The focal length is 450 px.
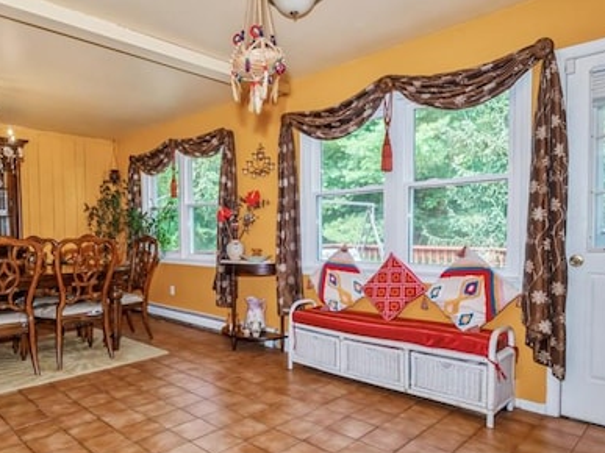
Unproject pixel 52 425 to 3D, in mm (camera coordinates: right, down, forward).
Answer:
(-1428, 1138, 2381)

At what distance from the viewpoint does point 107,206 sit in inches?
239

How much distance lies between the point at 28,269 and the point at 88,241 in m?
0.47

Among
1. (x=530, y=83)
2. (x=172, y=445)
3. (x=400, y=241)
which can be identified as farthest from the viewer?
(x=400, y=241)

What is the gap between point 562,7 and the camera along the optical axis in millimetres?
2804

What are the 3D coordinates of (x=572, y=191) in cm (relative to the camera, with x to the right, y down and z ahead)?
(154, -19, 273)

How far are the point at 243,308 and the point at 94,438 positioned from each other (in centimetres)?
247

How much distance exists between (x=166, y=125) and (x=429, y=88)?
354cm

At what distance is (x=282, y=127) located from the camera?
4.11 m

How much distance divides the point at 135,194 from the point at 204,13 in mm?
3538

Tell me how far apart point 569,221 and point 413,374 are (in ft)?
4.24

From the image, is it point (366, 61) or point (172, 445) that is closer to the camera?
point (172, 445)

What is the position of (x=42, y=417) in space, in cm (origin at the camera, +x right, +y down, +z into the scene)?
(-154, 114, 248)

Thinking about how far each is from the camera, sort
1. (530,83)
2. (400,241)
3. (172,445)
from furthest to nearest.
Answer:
1. (400,241)
2. (530,83)
3. (172,445)

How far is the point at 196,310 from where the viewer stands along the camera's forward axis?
5.16m

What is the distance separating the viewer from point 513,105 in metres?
2.96

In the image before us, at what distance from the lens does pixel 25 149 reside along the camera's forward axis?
555cm

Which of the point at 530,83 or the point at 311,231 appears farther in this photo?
the point at 311,231

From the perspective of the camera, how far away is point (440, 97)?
10.2ft

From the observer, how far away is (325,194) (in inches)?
157

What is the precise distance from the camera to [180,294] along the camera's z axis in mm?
5372

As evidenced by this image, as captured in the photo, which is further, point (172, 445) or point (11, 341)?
point (11, 341)

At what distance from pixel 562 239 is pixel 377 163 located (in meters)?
1.44
